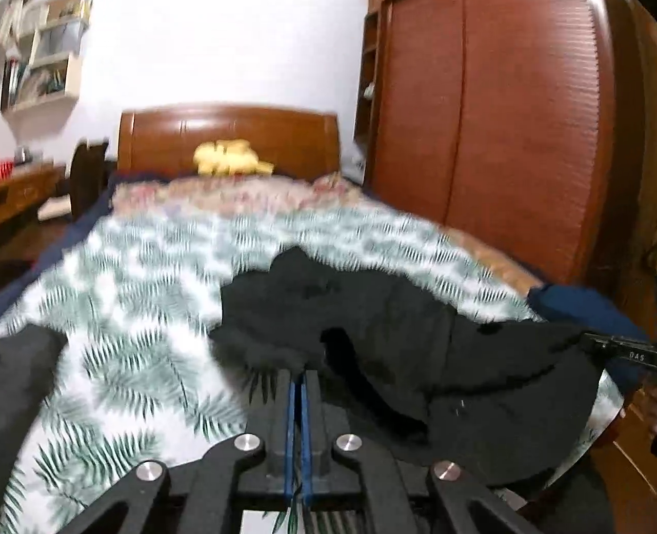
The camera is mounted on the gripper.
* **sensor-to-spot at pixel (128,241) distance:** 78.7 cm
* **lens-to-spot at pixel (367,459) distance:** 6.6 cm
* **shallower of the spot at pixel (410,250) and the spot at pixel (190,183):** the spot at pixel (410,250)
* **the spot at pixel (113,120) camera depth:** 152.5 cm
